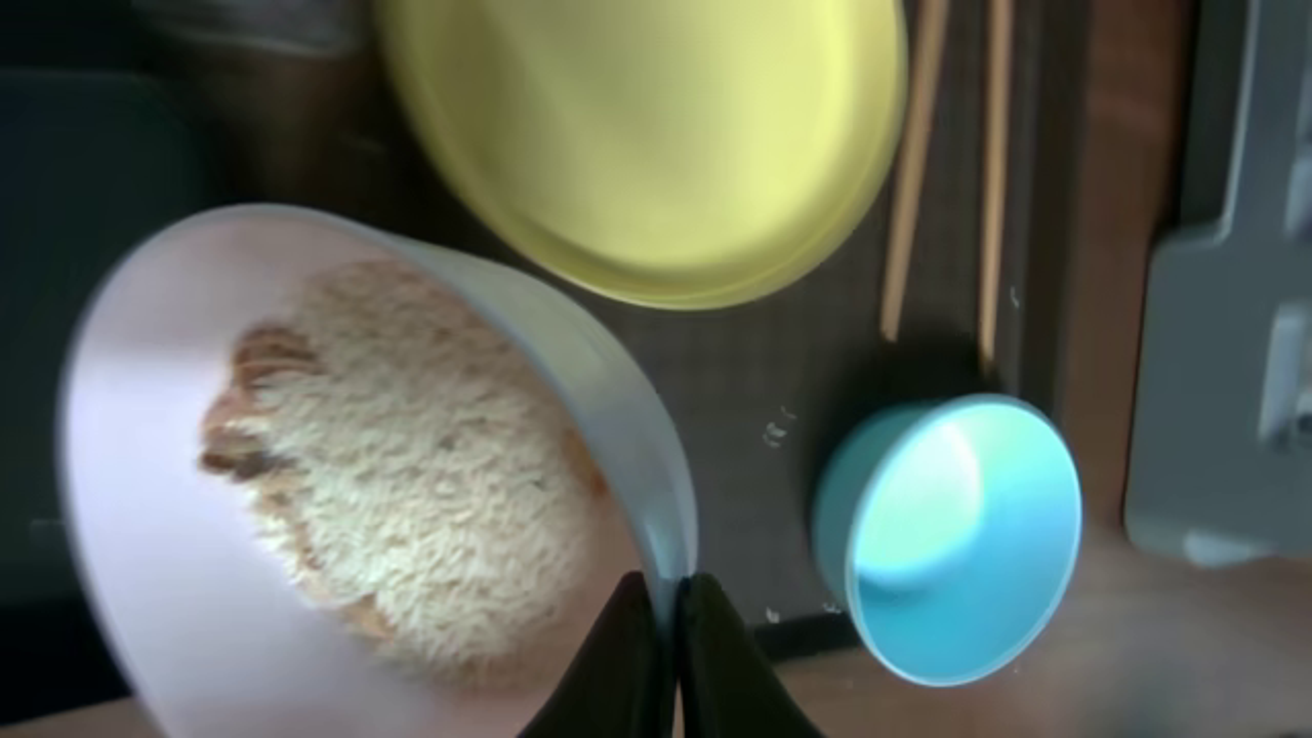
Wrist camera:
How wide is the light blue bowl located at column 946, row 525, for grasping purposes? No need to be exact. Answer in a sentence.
From the image, the width of the light blue bowl located at column 946, row 525 is estimated at 12 centimeters.
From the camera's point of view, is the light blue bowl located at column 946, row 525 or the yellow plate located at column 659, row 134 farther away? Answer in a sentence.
Of the yellow plate located at column 659, row 134 and the light blue bowl located at column 946, row 525, the one farther from the camera is the light blue bowl.
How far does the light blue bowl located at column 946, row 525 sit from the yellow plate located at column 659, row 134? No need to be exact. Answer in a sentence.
Between the yellow plate located at column 659, row 134 and the light blue bowl located at column 946, row 525, the distance is 23 centimeters.
